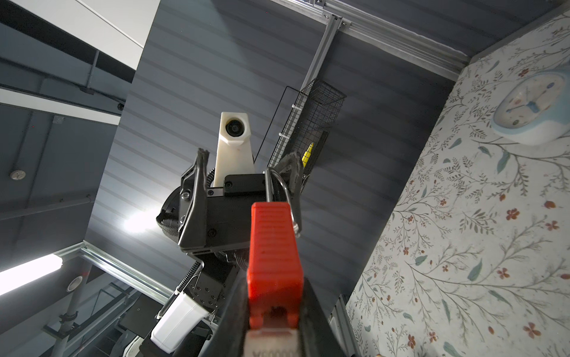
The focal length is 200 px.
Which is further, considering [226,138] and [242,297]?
[226,138]

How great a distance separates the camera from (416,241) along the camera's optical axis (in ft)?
1.485

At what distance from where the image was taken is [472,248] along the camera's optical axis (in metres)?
0.333

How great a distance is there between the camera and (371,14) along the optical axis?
1.872ft

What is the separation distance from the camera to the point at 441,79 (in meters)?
0.613

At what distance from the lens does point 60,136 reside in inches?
77.72

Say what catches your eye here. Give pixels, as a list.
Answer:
- steel shackle (285, 188)

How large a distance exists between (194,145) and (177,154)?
68 mm

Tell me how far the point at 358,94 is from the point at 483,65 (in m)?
0.273

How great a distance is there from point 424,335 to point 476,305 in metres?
0.100

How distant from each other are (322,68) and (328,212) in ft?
1.401

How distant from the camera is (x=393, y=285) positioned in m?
0.463

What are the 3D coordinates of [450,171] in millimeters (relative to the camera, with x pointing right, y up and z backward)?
(349, 14, -442)

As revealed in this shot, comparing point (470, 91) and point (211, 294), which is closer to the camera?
point (211, 294)

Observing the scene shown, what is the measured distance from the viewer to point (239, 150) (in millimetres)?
229

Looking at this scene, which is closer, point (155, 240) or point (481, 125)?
point (481, 125)

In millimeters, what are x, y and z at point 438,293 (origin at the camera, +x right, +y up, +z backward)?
(258, -181, -357)

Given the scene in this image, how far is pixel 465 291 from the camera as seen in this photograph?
317 millimetres
